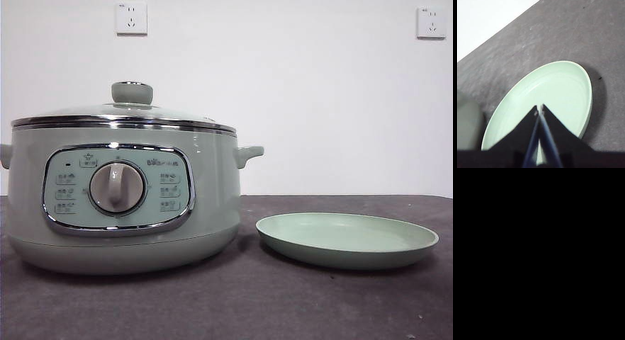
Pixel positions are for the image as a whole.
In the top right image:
lateral correction for the plate at column 566, row 87: Right 4.2 cm.
the plate at column 566, row 87 forward distance from tips along the approach axis: 17.5 cm.
